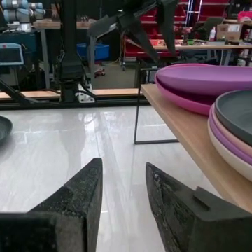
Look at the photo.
is it lined up with the hot pink plate seen at x=185, y=99 within 5 cm or not
=> no
How far must the end effector move forward until its tips are level with the hot pink plate seen at x=185, y=99, in cm? Roughly is fine. Tell me briefly.
=> Looks like 23 cm.
